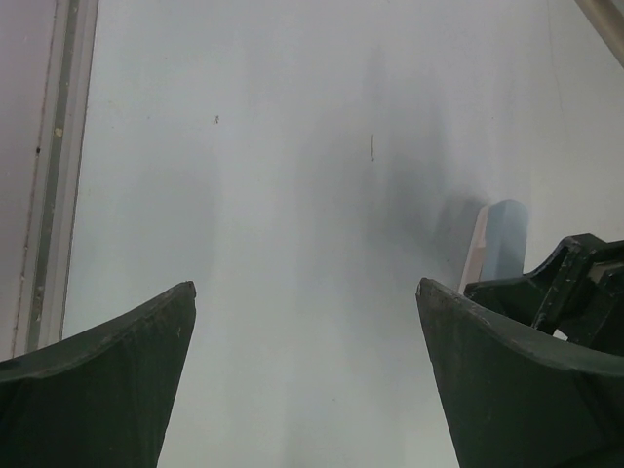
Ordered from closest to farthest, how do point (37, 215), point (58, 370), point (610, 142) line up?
1. point (58, 370)
2. point (37, 215)
3. point (610, 142)

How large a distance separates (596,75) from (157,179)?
44.3 cm

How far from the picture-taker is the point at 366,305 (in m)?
0.335

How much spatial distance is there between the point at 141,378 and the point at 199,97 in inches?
11.03

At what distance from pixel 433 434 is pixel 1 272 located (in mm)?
378

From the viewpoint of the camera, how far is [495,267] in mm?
320

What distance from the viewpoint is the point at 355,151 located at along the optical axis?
1.129ft

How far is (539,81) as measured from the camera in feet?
1.240

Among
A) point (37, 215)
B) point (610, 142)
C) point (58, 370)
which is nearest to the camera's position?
point (58, 370)

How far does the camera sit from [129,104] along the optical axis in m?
0.314

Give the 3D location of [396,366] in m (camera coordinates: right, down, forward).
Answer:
(0.071, 0.114, 0.335)

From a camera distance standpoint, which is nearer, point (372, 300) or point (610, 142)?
point (372, 300)

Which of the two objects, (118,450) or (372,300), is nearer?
(118,450)

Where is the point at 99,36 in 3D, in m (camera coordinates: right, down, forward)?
(-0.179, -0.167, 0.314)

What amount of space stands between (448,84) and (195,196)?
0.849 ft

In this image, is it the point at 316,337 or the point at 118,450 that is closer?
the point at 118,450

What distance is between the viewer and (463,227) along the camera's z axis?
35.4cm

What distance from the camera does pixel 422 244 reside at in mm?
347

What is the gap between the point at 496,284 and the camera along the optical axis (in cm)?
28.3

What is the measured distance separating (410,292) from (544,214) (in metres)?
0.156

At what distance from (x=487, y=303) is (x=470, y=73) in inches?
8.82

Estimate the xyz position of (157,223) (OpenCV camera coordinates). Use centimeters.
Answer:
(-13.0, -1.1, 31.2)

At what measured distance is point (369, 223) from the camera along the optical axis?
1.118ft
